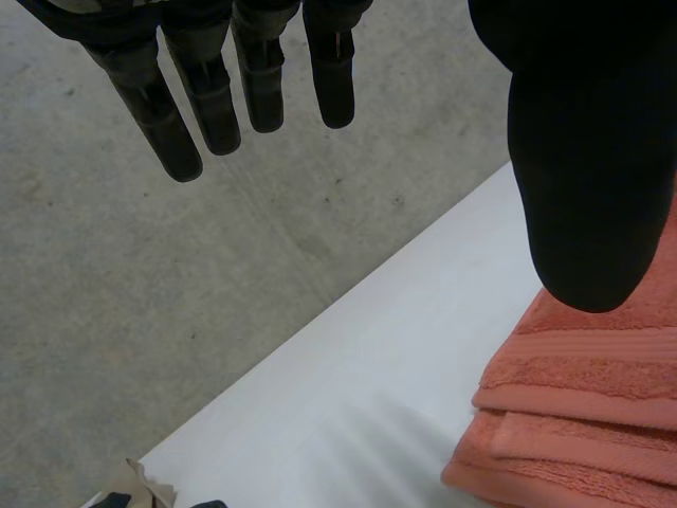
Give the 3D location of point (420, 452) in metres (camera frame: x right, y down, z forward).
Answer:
(0.057, 0.137, 0.291)

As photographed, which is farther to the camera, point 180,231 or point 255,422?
point 180,231

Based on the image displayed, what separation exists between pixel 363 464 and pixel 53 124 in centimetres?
60.4

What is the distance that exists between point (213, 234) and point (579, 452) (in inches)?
22.20

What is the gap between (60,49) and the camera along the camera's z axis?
0.580 meters

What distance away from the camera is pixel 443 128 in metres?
0.798

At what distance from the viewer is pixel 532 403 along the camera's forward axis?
0.833 ft

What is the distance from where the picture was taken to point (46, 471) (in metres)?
0.582

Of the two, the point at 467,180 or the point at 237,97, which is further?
the point at 467,180

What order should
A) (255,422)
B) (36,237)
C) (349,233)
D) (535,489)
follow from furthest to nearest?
(349,233)
(36,237)
(255,422)
(535,489)

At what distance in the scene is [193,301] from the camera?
2.121 ft

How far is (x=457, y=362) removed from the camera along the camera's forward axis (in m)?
0.356

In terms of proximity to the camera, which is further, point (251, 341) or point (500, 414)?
point (251, 341)

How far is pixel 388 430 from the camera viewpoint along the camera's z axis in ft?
1.088

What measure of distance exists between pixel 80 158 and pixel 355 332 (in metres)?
0.463

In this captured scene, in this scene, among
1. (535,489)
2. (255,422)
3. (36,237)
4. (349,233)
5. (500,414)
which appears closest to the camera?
(535,489)

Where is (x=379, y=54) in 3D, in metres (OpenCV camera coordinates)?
(0.072, -0.368, 0.749)

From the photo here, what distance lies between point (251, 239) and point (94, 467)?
0.406 metres

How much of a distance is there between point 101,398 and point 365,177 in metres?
0.547

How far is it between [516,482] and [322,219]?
542 millimetres

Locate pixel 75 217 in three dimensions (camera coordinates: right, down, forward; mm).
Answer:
(-378, -57, 590)

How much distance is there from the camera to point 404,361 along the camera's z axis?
0.406 m

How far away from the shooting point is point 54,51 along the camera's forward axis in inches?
22.74
